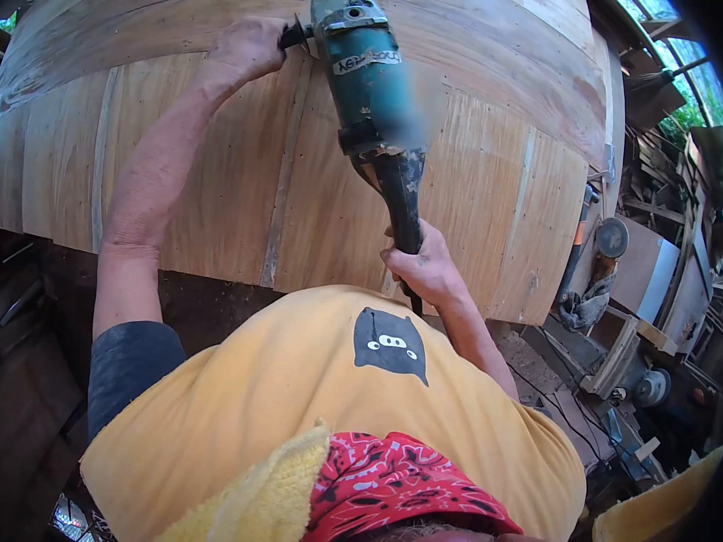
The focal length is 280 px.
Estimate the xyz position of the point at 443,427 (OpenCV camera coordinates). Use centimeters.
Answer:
(6.1, 11.2, 17.2)

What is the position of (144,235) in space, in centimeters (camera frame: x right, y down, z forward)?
(-22.2, -3.8, 22.1)

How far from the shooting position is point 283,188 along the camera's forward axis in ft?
1.368

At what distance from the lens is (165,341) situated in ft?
0.625

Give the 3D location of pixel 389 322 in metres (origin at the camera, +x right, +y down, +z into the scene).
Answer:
(0.031, 0.055, 0.296)

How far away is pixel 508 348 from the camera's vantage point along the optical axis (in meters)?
1.546

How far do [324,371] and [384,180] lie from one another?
0.218 m

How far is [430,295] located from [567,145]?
47.6 centimetres

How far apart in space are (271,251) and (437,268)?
26.9cm

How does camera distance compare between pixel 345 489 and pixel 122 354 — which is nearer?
pixel 345 489

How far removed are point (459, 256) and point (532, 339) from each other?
3.207 feet

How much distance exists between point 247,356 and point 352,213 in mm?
294

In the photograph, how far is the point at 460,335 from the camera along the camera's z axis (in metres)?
0.354

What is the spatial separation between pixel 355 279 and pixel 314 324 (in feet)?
0.705

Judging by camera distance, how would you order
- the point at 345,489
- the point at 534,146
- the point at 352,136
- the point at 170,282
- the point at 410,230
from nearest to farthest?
1. the point at 345,489
2. the point at 352,136
3. the point at 410,230
4. the point at 534,146
5. the point at 170,282

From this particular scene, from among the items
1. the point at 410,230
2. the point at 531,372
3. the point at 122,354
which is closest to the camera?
the point at 122,354

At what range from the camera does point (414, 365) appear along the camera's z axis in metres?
0.233

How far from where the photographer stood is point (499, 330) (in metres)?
1.575

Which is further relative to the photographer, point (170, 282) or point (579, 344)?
point (170, 282)

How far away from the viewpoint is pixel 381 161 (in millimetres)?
300

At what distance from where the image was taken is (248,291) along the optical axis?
4.563 ft

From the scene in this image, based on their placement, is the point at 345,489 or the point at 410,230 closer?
the point at 345,489

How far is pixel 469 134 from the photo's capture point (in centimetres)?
41.3
